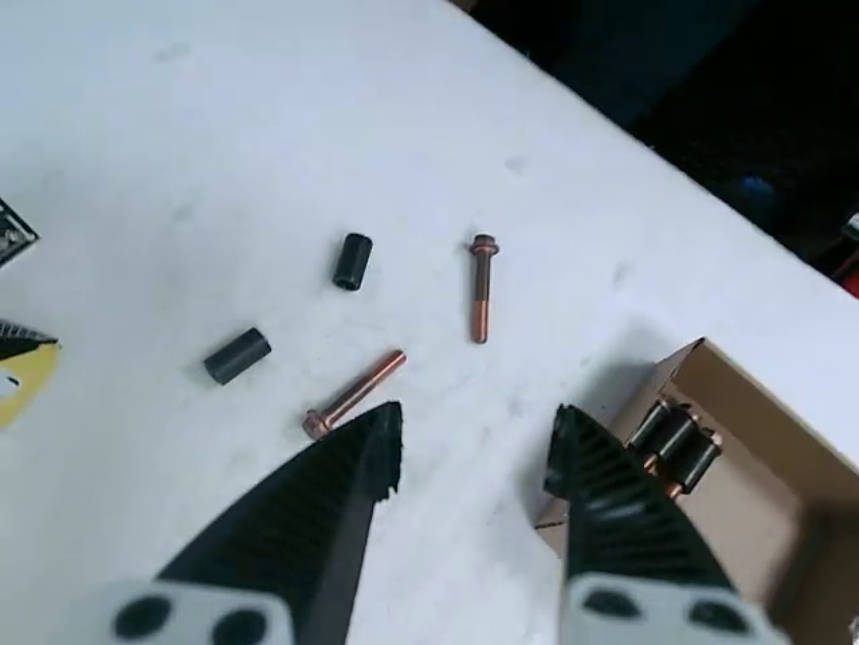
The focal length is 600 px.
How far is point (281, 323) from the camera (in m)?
0.356
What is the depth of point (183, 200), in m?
0.372
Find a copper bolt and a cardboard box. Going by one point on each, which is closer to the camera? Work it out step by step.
Copper bolt: pixel (350, 395), depth ~ 33.7 cm
Cardboard box: pixel (773, 507), depth ~ 38.0 cm
Depths: 33.7 < 38.0
Closer: copper bolt
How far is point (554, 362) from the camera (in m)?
0.386
